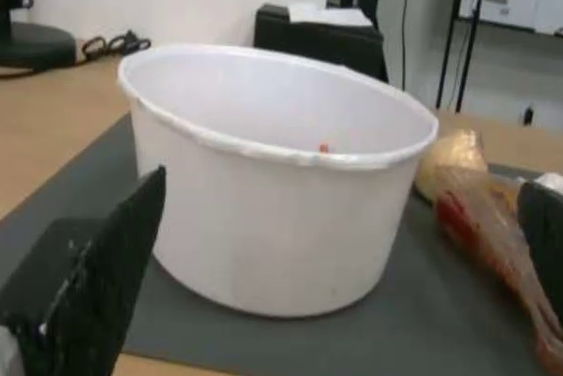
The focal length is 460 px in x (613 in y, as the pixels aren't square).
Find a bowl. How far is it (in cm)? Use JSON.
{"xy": [277, 176], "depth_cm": 23.8}
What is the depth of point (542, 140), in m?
0.757
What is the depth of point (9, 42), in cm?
61.8
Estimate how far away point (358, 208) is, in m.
0.260
